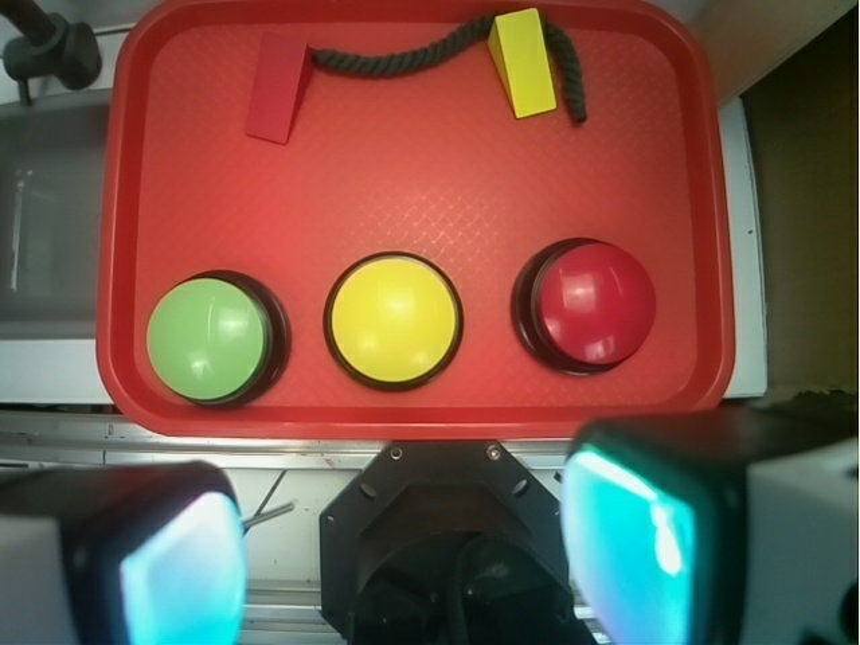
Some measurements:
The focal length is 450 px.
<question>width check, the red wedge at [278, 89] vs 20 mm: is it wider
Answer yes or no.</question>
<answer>Yes.</answer>
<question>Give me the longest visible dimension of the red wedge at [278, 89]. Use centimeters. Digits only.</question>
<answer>6.4</answer>
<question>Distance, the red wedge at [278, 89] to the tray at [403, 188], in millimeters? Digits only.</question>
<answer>102</answer>
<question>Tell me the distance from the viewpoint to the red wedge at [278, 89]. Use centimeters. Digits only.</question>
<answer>27.6</answer>
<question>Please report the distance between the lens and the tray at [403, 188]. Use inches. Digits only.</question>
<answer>11.3</answer>
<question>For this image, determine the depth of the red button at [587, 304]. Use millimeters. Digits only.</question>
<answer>252</answer>
